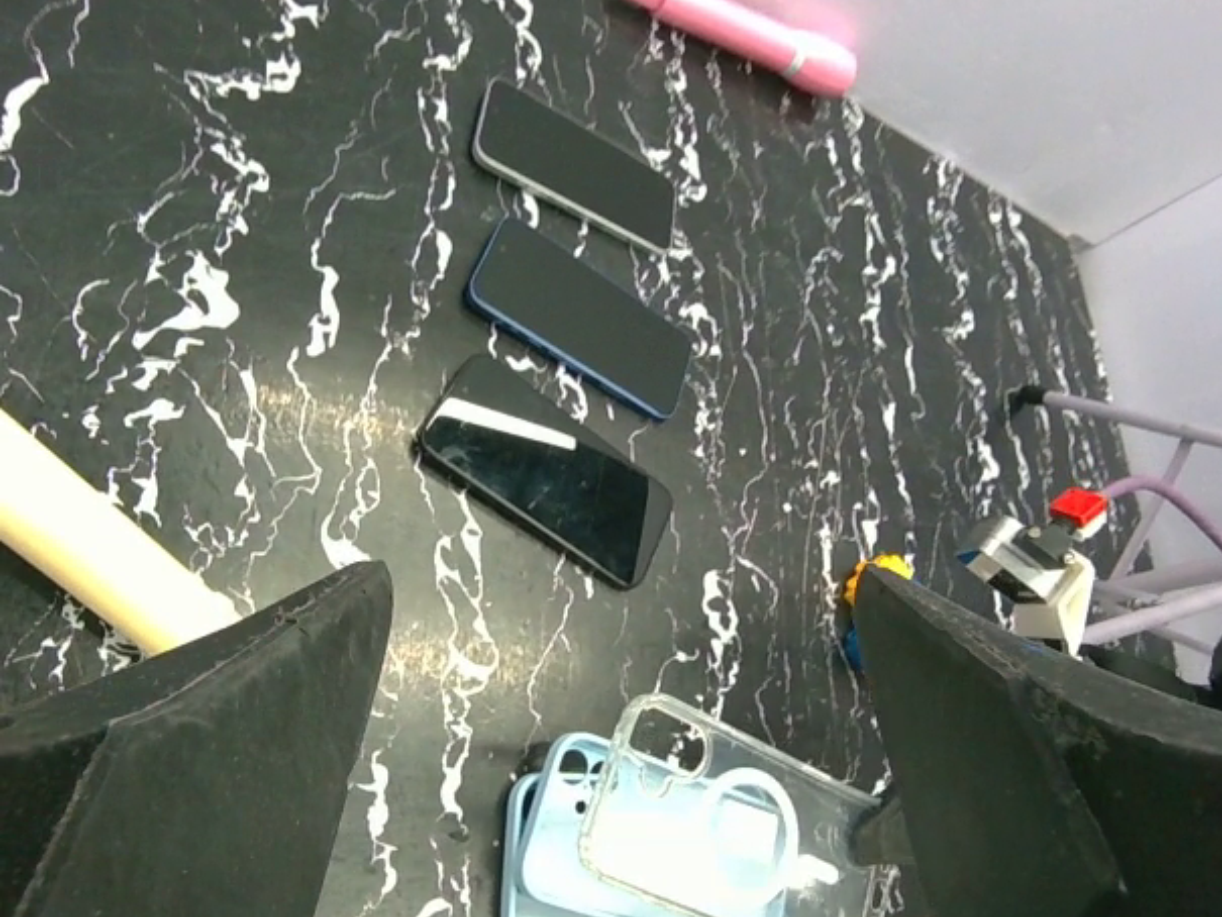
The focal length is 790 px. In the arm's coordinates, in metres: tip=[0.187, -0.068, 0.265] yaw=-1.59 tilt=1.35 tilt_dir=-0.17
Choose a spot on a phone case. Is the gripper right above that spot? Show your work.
Phone case: pixel (554, 877)
Where the gripper would land: (307, 729)
Gap right in the image ≈ 0.113 m
Gap up in the image ≈ -0.059 m
Image right, in the arm's axes = (cos(yaw), sin(yaw)) = (cos(-1.59), sin(-1.59)) = (-0.019, -1.000)
Image up, in the arm's axes = (-sin(yaw), cos(yaw)) = (1.000, -0.019)
Move = gap right * image right + gap up * image up = 0.113 * (-0.019, -1.000) + (-0.059) * (1.000, -0.019) = (-0.061, -0.112) m
Goal = tip + move = (0.187, -0.068) + (-0.061, -0.112) = (0.126, -0.180) m
Distance to move = sqrt((-0.061)^2 + (-0.112)^2) = 0.128 m
Lined up (within 0.02 m)? 0.128 >= 0.02, so no
